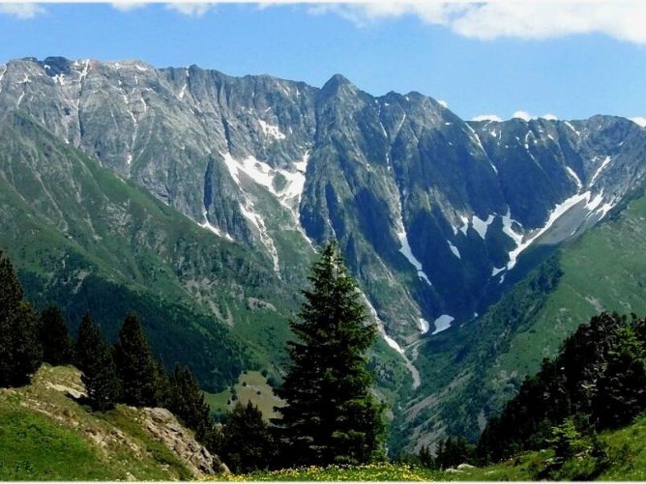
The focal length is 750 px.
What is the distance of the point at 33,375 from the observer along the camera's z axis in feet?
235

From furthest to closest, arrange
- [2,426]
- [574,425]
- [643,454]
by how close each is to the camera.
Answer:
[2,426], [574,425], [643,454]

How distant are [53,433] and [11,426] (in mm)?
3245

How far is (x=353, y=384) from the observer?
49.1 meters

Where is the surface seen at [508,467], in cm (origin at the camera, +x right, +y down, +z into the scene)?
(1236, 1511, 5072)

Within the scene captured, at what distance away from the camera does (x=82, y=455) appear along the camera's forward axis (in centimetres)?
5503

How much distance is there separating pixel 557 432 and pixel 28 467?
32.6 metres

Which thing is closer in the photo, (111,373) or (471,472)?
(471,472)

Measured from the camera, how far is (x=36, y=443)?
53513 mm

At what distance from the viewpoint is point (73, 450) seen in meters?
55.2

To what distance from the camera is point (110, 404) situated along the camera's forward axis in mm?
72629

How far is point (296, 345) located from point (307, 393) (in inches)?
136

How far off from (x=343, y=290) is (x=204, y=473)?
36495 millimetres

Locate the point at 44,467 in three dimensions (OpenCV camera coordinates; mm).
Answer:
(-18816, 15187, 49455)

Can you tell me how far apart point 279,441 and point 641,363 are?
22.9 m

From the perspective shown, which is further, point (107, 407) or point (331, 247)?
point (107, 407)

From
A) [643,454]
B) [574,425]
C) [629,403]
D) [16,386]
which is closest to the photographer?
[643,454]

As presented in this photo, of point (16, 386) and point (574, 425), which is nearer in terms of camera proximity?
point (574, 425)

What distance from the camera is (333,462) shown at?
156 ft

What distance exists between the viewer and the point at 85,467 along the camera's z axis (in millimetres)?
52610

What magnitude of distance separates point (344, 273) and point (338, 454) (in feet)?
39.4

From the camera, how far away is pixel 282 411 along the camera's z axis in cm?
4924

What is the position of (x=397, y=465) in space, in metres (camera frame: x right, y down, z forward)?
(3.98, 11.97, 40.24)
